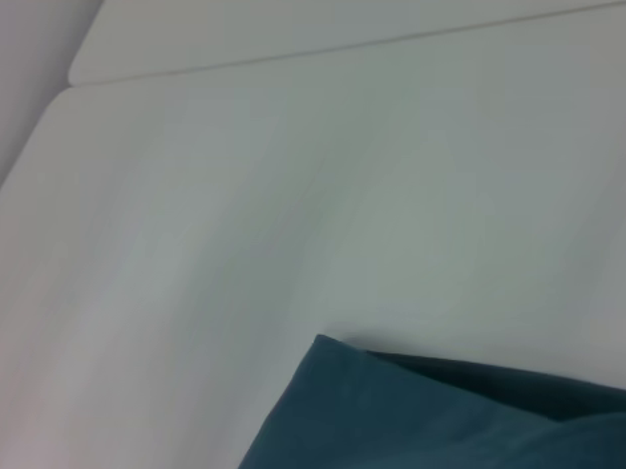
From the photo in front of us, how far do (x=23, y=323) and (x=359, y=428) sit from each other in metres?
0.35

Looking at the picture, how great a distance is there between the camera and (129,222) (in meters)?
0.56

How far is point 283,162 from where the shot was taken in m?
0.47

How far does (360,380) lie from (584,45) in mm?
182

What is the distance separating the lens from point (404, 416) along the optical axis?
313 millimetres

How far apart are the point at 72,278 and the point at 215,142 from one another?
0.475 ft

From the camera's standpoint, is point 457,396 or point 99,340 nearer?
point 457,396

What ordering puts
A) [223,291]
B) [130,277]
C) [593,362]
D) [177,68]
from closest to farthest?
1. [593,362]
2. [223,291]
3. [130,277]
4. [177,68]

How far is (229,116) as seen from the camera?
536mm

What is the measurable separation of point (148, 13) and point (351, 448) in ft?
1.61

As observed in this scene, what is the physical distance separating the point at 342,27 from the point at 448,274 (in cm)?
21.1

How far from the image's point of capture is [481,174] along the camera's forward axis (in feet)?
1.20

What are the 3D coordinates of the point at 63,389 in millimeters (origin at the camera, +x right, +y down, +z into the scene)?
(-156, 98, 513)

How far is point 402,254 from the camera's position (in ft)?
1.23

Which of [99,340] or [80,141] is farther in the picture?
[80,141]

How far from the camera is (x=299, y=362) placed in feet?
1.27

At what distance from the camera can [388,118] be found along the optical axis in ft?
1.41

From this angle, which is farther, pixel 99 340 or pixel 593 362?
pixel 99 340

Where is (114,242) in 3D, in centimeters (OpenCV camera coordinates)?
(-13.5, 0.6, 55.9)

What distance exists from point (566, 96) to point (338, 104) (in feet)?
0.48

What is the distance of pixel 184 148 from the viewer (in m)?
0.56

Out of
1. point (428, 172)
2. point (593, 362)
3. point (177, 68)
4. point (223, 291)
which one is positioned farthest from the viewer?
point (177, 68)

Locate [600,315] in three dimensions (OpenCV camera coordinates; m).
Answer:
(0.107, 0.030, 0.297)
